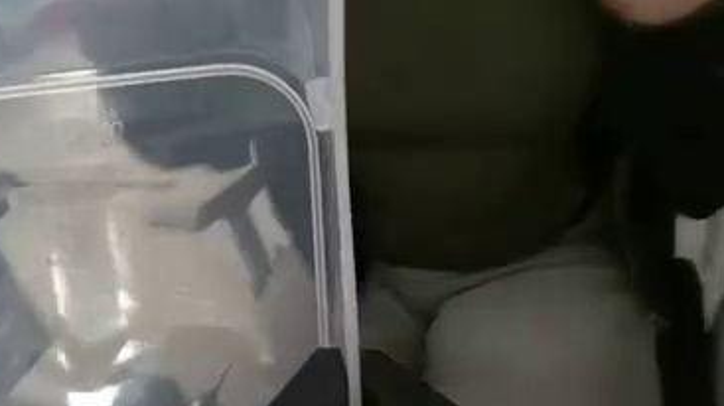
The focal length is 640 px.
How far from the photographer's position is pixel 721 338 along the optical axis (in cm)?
72.5

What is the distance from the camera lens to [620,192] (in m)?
0.63

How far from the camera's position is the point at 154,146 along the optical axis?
5.73 inches

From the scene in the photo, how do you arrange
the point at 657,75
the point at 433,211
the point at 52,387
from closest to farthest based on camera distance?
the point at 52,387 < the point at 657,75 < the point at 433,211

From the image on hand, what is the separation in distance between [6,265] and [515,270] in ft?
1.75

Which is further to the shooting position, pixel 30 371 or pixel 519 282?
pixel 519 282

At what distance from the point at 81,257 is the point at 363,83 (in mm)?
412

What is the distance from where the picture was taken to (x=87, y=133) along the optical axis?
0.479 feet

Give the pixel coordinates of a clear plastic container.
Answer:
(89,276)

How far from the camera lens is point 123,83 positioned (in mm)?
145

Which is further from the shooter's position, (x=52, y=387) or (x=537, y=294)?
(x=537, y=294)

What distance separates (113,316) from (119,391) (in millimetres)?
17

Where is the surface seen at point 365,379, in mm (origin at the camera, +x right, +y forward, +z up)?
(0, 91, -26)

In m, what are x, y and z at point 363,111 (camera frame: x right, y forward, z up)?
(0.000, 0.545, 0.075)

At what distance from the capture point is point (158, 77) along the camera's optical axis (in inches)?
5.71

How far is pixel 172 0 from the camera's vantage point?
0.15 meters

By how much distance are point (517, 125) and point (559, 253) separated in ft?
0.53

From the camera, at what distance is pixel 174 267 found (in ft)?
0.47

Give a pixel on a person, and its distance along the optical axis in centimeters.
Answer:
(502, 103), 51.6 centimeters
